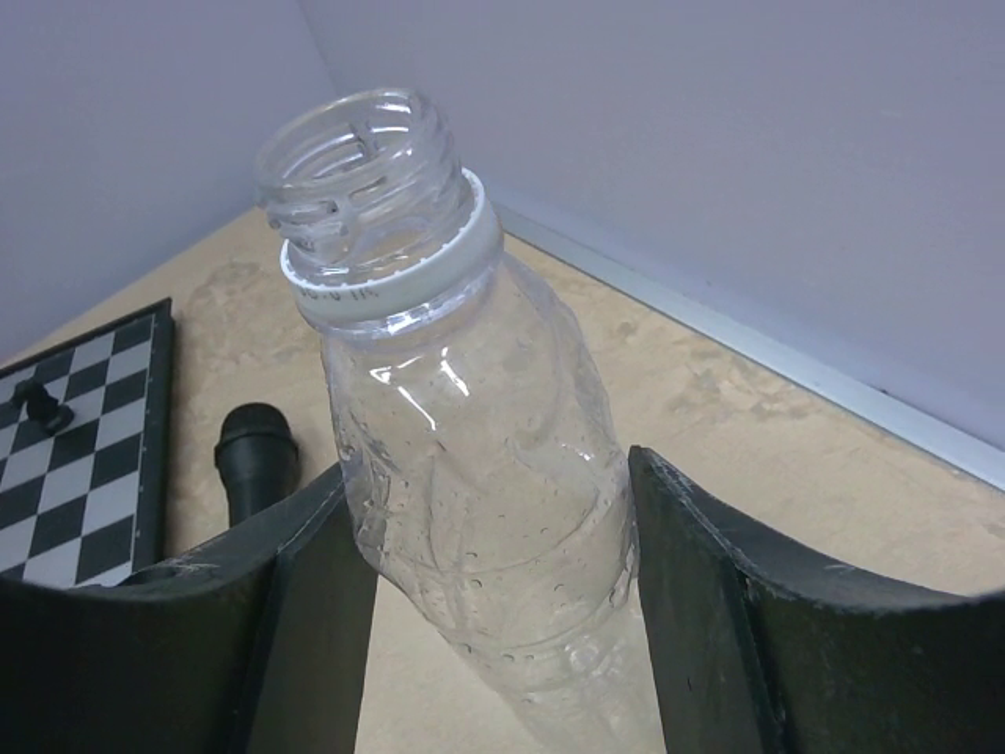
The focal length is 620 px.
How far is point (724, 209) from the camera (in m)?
0.359
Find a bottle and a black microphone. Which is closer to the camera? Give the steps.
Bottle: pixel (476, 501), depth ≈ 11.7 cm
Black microphone: pixel (256, 454), depth ≈ 36.2 cm
Compare the depths: 11.7 < 36.2
Answer: bottle
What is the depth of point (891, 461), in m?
0.309
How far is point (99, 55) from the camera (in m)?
0.561
